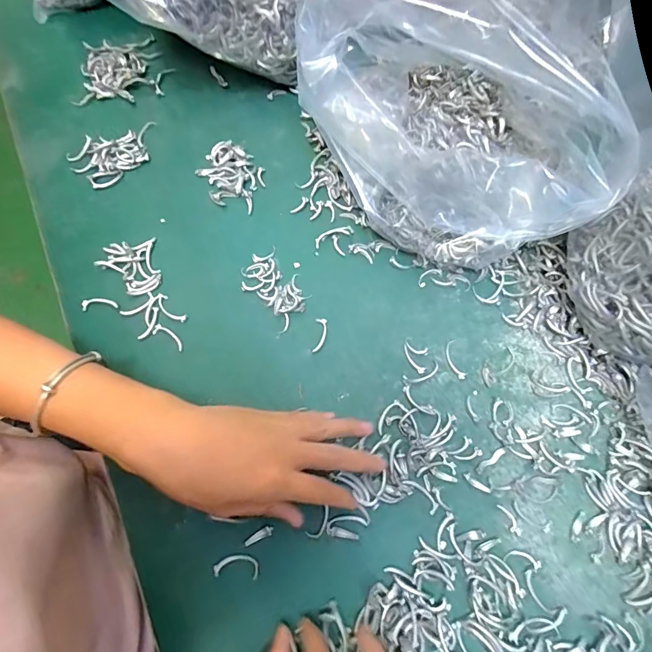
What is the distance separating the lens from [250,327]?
355mm

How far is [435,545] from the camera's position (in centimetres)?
31.0

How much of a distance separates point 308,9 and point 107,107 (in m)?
0.241

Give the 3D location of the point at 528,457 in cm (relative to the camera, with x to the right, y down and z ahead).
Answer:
(15.1, 9.8, 33.2)

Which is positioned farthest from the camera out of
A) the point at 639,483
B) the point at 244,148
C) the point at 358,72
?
the point at 244,148

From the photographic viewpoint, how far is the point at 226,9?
388 mm

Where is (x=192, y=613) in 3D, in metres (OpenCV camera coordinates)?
(-0.092, 0.197, 0.295)

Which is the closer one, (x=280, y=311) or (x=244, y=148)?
(x=280, y=311)

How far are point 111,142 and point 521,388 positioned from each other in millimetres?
430

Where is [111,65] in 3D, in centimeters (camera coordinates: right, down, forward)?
(-21.8, -26.4, 41.7)

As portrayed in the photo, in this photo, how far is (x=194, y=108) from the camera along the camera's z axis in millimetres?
427

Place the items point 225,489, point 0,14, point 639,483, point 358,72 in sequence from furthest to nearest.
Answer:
point 0,14 > point 358,72 > point 639,483 > point 225,489

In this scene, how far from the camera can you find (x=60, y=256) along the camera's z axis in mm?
368

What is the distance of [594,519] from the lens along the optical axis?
0.322 meters

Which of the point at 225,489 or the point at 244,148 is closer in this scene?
the point at 225,489

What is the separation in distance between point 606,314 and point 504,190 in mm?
121

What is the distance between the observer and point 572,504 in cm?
32.4

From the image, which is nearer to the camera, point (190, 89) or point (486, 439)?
point (486, 439)

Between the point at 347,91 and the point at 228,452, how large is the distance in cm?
29.9

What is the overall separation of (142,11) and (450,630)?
0.524 m

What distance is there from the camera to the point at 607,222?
1.126 feet

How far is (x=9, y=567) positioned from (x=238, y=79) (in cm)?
44.2

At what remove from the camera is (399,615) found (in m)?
0.290
